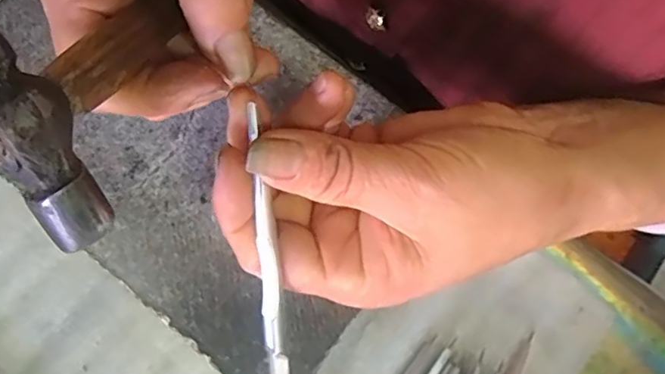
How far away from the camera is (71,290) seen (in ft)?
0.970

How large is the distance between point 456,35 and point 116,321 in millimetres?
216

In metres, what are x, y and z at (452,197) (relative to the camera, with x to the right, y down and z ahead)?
(0.035, 0.003, 0.193)

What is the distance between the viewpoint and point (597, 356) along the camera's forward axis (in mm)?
351

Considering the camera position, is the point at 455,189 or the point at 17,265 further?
the point at 17,265

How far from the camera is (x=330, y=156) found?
19.1cm

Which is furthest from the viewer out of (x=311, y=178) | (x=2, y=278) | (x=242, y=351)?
(x=2, y=278)

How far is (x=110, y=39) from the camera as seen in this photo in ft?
0.534

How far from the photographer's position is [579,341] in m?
0.348

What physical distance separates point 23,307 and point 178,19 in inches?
7.59

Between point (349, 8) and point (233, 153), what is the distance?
0.434ft

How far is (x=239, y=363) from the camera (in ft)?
0.836

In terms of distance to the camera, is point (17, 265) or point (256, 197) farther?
point (17, 265)

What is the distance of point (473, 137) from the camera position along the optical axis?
0.669ft

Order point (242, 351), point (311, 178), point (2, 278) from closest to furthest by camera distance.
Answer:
point (311, 178) < point (242, 351) < point (2, 278)

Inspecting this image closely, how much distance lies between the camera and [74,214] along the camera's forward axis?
0.474 feet

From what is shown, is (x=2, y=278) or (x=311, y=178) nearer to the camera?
(x=311, y=178)

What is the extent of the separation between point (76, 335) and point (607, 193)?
9.72 inches

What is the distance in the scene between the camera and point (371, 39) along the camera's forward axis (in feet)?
0.993

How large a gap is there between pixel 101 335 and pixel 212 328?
78mm

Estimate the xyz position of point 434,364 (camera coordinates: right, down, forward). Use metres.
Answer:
(0.049, 0.091, 0.327)

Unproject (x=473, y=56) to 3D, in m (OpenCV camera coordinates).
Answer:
(0.058, -0.056, 0.261)

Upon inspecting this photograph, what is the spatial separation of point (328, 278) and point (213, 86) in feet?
0.244
